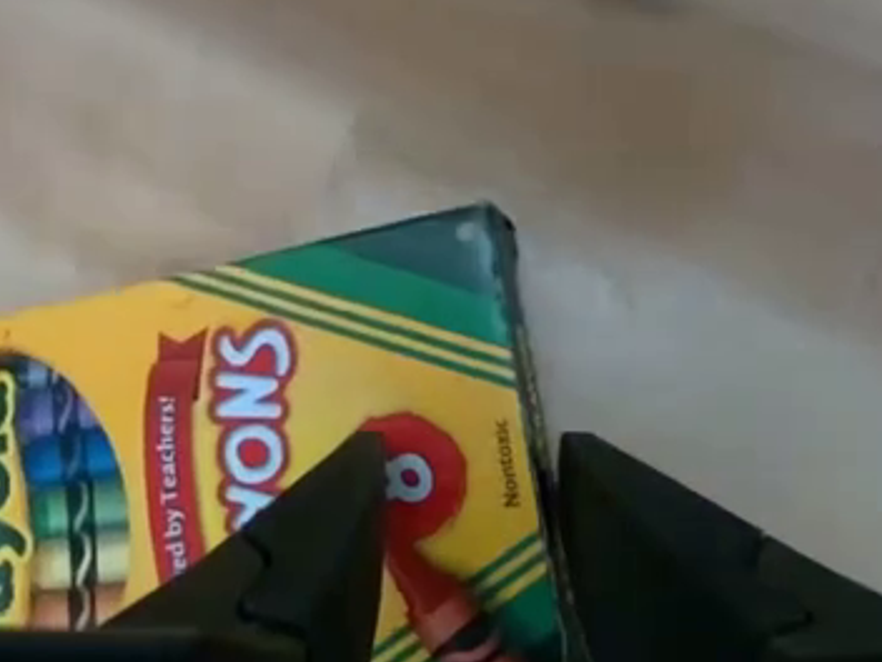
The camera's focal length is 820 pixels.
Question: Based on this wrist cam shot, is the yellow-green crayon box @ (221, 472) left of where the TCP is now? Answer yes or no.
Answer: yes

